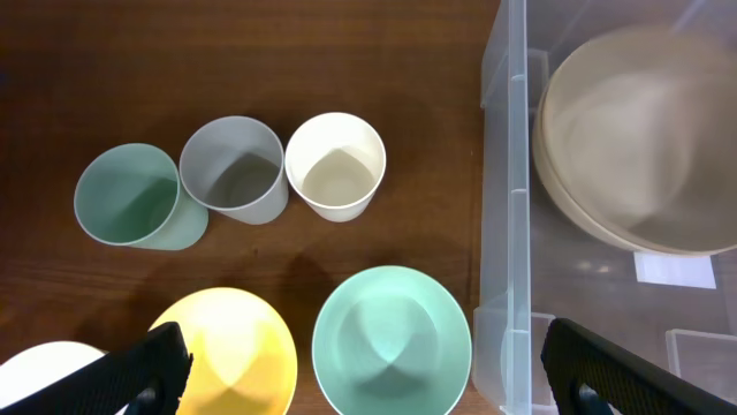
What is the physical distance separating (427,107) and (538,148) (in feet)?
0.410

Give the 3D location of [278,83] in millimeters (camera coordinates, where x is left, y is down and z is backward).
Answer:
(98, -134, -400)

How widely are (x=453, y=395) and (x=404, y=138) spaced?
23.7 cm

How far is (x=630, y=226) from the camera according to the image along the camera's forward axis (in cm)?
32.9

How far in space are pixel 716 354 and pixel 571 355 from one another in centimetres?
36.7

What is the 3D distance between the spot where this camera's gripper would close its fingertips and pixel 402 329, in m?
0.245

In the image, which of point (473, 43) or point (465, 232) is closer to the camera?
point (465, 232)

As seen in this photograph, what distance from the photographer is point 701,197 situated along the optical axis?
0.319 meters

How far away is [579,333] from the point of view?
8.2cm

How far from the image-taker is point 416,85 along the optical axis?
402 millimetres

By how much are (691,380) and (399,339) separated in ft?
0.834

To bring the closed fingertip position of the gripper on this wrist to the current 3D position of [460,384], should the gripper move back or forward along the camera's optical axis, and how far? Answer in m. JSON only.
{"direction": "forward", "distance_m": 0.190}

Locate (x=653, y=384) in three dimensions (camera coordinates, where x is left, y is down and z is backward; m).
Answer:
(-0.047, 0.029, -0.062)

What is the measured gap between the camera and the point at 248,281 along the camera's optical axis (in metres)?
0.337

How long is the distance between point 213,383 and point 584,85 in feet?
1.398

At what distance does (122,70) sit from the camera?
0.401m

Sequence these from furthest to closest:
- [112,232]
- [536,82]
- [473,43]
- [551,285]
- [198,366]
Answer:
[473,43] → [536,82] → [551,285] → [198,366] → [112,232]

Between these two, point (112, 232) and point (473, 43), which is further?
point (473, 43)

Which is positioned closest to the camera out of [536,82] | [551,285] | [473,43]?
[551,285]

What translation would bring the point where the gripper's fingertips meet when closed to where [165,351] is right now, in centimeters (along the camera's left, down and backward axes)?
(4.6, -0.1, 1.0)

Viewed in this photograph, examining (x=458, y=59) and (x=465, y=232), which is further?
(x=458, y=59)

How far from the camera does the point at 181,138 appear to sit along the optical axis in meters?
0.378

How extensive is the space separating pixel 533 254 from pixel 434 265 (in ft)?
0.308

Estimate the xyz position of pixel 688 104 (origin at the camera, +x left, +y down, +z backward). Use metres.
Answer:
(-0.293, -0.096, -0.341)

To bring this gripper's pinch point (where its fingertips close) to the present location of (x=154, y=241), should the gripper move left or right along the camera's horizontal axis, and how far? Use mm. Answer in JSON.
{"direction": "left", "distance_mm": 158}

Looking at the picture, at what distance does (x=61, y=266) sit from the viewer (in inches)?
13.25

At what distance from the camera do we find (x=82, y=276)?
335 millimetres
